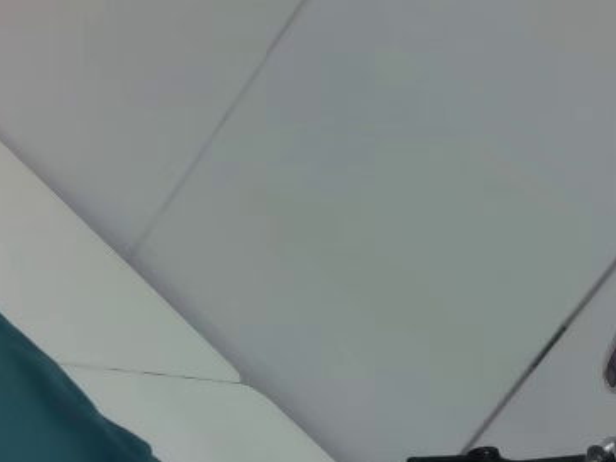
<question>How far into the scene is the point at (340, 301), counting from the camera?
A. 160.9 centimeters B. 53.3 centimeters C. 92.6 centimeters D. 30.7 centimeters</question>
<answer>C. 92.6 centimeters</answer>
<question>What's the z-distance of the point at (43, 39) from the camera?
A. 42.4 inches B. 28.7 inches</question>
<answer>A. 42.4 inches</answer>
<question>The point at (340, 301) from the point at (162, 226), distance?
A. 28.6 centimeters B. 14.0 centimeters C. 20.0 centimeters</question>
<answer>C. 20.0 centimeters</answer>
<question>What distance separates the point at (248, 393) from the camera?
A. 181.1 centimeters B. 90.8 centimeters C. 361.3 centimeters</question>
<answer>B. 90.8 centimeters</answer>
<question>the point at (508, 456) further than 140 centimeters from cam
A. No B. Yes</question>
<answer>A. No</answer>
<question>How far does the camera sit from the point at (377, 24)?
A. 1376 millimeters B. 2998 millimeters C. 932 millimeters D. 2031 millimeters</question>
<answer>C. 932 millimeters</answer>
